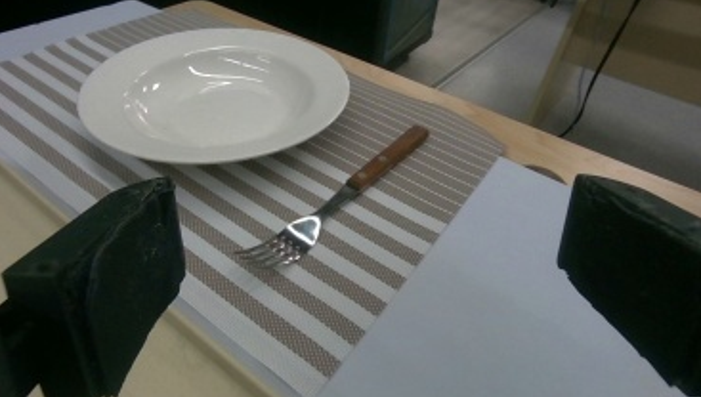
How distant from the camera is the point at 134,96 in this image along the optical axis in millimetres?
343

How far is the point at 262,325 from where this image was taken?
0.227 meters

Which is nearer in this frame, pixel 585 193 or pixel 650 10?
pixel 585 193

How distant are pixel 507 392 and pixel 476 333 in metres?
0.034

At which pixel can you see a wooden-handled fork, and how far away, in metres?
[339, 197], 0.299 metres

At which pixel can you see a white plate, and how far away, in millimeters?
[214,88], 385 millimeters

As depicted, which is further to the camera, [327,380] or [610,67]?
[610,67]

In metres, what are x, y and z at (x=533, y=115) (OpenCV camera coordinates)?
(0.677, -0.307, 1.547)

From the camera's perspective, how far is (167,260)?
0.271ft

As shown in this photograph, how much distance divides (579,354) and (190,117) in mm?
332

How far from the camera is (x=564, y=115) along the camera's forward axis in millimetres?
1810

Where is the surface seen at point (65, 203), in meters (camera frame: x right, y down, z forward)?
(-0.195, 0.003, 0.278)

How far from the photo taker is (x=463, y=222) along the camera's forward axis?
0.298 m

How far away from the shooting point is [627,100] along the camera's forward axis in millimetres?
1985

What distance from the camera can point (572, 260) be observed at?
0.299 feet

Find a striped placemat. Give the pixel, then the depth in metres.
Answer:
(396,231), 0.285 metres

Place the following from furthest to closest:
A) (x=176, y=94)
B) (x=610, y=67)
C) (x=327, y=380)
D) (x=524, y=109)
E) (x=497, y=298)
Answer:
1. (x=524, y=109)
2. (x=610, y=67)
3. (x=176, y=94)
4. (x=497, y=298)
5. (x=327, y=380)

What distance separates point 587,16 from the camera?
3.974ft

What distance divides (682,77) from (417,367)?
1339 millimetres

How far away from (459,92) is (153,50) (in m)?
1.673
